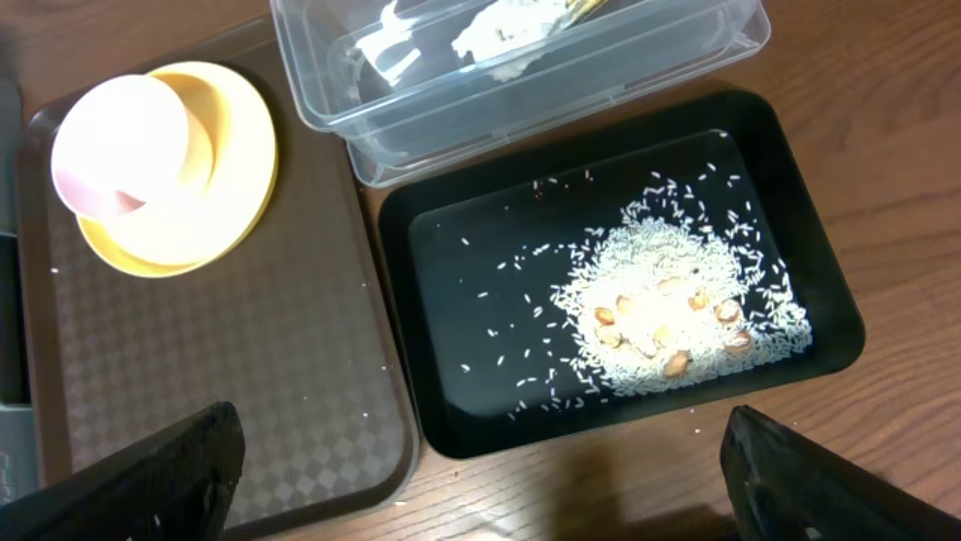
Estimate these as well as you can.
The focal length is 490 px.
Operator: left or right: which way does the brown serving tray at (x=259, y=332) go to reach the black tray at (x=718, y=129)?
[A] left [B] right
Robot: [B] right
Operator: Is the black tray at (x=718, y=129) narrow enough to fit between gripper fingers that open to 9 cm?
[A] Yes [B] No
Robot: [B] No
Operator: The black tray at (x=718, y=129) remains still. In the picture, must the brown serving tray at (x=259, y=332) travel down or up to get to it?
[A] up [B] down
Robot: [A] up
